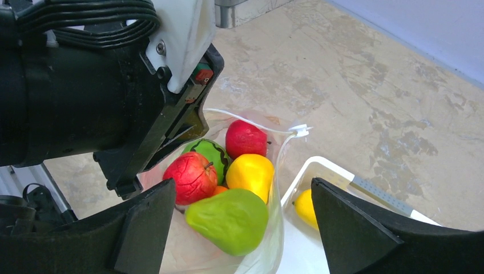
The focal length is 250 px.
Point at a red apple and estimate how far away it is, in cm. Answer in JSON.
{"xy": [246, 139], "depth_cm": 37.4}
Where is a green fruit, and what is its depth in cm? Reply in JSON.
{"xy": [227, 217], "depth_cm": 26.7}
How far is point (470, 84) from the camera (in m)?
0.488
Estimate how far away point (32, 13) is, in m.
0.082
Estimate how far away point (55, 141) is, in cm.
9.8
